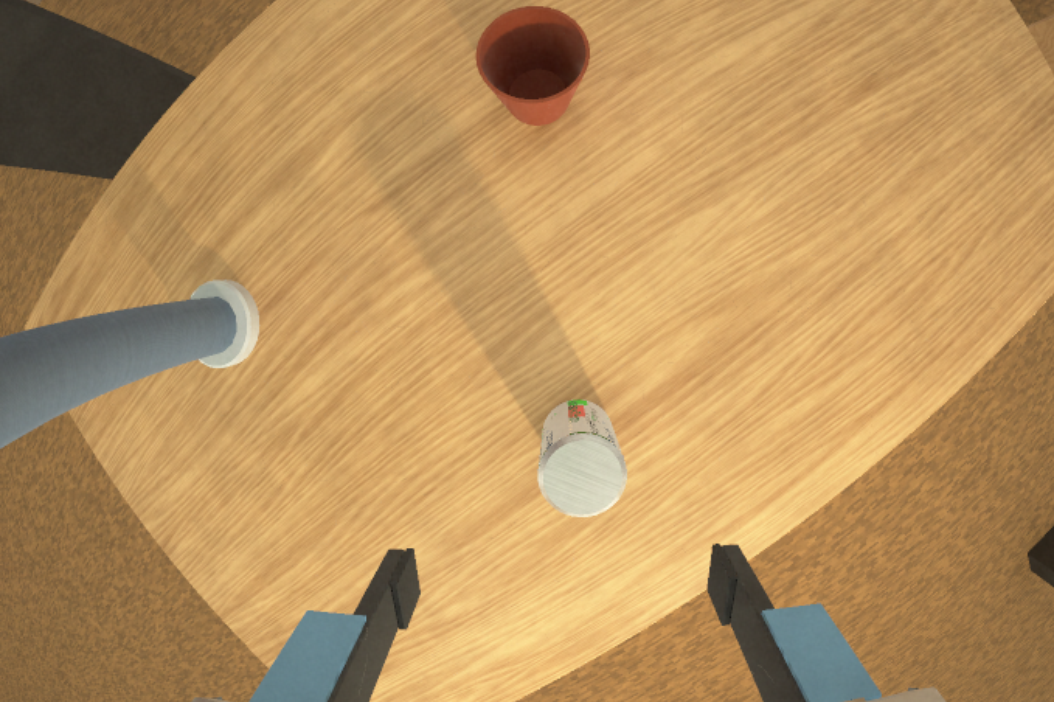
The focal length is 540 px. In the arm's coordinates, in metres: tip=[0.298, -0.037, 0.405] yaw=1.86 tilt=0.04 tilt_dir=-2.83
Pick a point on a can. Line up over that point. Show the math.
Can: pixel (581, 460)
Where the gripper would land: (561, 369)
Offset right in the picture ≈ 0.014 m
Offset up in the picture ≈ -0.047 m
Picture right, in the arm's axes = (cos(yaw), sin(yaw)) = (cos(1.86), sin(1.86)) = (-0.285, 0.958)
Picture up, in the arm's axes = (-sin(yaw), cos(yaw)) = (-0.958, -0.285)
Move = offset right × picture right + offset up × picture up = 0.014 × (-0.285, 0.958) + (-0.047) × (-0.958, -0.285) = (0.041, 0.027) m
Target = tip + move = (0.298, -0.037) + (0.041, 0.027) = (0.339, -0.010) m
Length of the move = √(0.041² + 0.027²) = 0.049 m
Lined up before moving (within 0.02 m)? 0.049 ≥ 0.02, so no
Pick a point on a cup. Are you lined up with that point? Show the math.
Cup: pixel (533, 62)
Where the gripper would land: (561, 369)
Offset right in the picture ≈ -0.021 m
Offset up in the picture ≈ 0.283 m
Picture right, in the arm's axes = (cos(yaw), sin(yaw)) = (cos(1.86), sin(1.86)) = (-0.285, 0.958)
Picture up, in the arm's axes = (-sin(yaw), cos(yaw)) = (-0.958, -0.285)
Move = offset right × picture right + offset up × picture up = -0.021 × (-0.285, 0.958) + 0.283 × (-0.958, -0.285) = (-0.265, -0.101) m
Target = tip + move = (0.298, -0.037) + (-0.265, -0.101) = (0.033, -0.138) m
Length of the move = √((-0.265)² + (-0.101)²) = 0.284 m
Lined up (within 0.02 m)? 0.284 ≥ 0.02, so no
